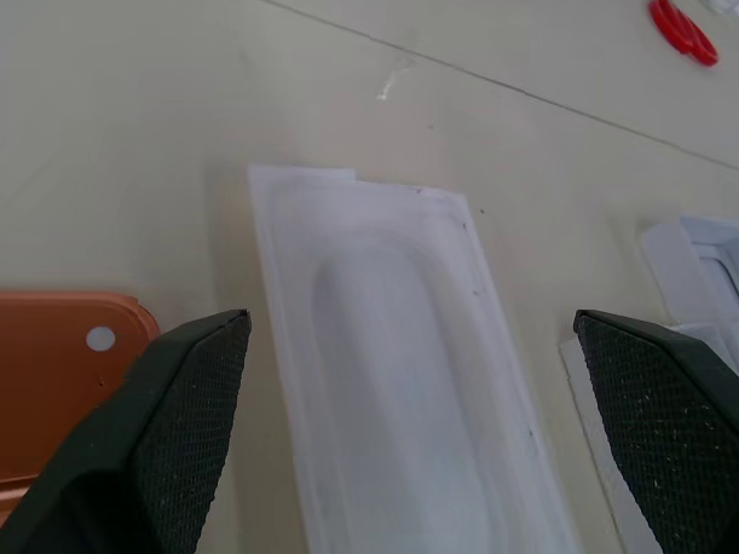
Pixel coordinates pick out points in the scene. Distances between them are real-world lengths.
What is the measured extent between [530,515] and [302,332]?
103mm

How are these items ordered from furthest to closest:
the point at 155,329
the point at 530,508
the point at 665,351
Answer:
the point at 530,508
the point at 155,329
the point at 665,351

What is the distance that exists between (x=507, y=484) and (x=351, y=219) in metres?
0.11

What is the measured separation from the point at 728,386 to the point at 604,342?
0.03m

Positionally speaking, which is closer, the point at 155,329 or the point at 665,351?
the point at 665,351

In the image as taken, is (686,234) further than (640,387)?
Yes

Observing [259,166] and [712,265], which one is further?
[712,265]

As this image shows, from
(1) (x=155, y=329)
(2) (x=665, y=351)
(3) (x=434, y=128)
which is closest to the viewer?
(2) (x=665, y=351)

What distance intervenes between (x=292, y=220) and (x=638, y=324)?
0.375 feet

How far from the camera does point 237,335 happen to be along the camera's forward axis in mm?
95

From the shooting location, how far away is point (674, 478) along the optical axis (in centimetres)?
6.8

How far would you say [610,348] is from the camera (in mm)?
88

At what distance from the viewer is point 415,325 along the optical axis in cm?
17.7

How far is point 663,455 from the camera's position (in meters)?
0.07

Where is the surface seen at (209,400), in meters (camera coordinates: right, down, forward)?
(-0.026, 0.020, 0.078)

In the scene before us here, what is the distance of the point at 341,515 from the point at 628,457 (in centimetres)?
8.1

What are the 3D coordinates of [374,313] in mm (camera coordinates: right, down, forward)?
(2, 13, 170)

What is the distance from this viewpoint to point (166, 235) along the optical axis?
14.2 centimetres

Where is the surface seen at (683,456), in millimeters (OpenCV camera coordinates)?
(44, 25, 66)

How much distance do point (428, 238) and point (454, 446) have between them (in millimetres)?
81

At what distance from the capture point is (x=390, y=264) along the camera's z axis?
0.597 feet

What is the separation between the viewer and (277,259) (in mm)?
156

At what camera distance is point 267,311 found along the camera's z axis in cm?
14.7
